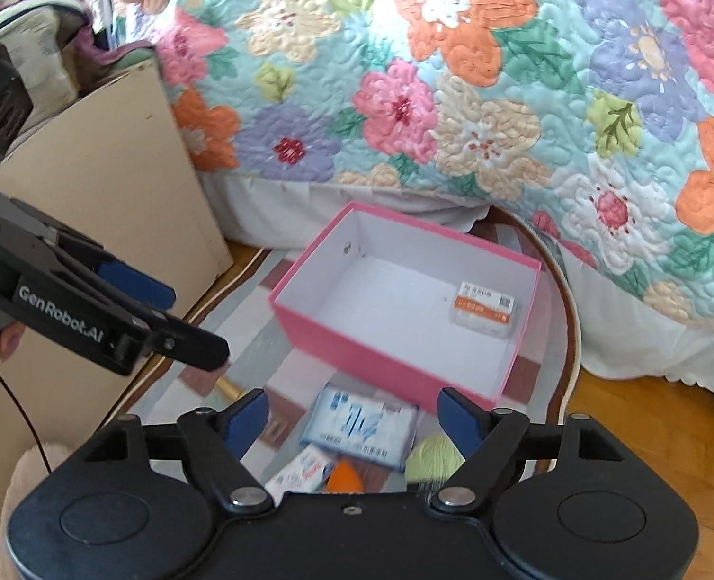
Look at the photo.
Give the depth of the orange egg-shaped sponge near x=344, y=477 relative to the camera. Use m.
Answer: roughly 0.34 m
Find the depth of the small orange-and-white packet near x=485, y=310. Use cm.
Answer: roughly 45 cm
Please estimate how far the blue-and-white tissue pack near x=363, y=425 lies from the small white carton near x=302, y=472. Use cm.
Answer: roughly 9 cm
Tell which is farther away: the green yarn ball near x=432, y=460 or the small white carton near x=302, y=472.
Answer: the small white carton
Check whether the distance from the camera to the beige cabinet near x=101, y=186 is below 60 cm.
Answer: yes
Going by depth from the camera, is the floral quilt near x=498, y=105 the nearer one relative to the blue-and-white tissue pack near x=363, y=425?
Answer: yes
